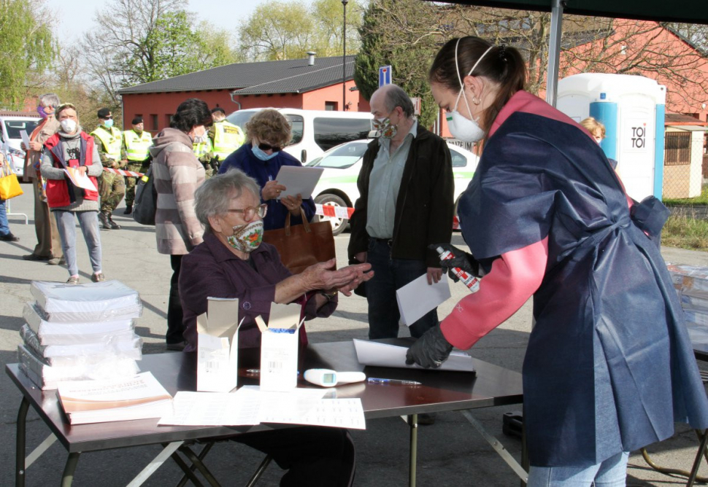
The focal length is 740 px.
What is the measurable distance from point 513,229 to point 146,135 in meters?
12.7

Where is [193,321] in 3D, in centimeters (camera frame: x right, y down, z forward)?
(-63, 31, 288)

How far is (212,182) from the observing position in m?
3.22

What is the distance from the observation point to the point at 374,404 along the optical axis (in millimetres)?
2309

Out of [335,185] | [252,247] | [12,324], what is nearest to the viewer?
[252,247]

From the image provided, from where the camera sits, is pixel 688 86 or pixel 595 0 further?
pixel 688 86

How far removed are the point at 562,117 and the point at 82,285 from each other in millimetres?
1717

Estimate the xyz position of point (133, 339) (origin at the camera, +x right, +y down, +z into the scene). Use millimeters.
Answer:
(-726, 317, 2447)

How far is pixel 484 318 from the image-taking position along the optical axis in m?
2.03

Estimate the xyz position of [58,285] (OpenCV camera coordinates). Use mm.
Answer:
(-1033, 146, 2588)

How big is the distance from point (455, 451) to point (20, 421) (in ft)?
7.45

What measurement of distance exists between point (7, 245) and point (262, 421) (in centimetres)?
925

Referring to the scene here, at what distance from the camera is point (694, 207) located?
1811cm

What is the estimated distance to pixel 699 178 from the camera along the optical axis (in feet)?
70.2

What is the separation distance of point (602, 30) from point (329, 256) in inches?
551

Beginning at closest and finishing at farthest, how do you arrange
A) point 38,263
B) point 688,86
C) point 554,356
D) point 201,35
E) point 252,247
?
point 554,356, point 252,247, point 38,263, point 688,86, point 201,35

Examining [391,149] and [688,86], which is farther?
[688,86]

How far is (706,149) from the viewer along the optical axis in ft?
94.9

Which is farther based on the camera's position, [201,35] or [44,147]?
[201,35]

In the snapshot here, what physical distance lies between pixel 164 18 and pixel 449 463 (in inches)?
2113

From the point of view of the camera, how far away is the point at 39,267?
866 centimetres

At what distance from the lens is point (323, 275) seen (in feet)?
9.36

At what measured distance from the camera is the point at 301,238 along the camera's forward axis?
4340 mm
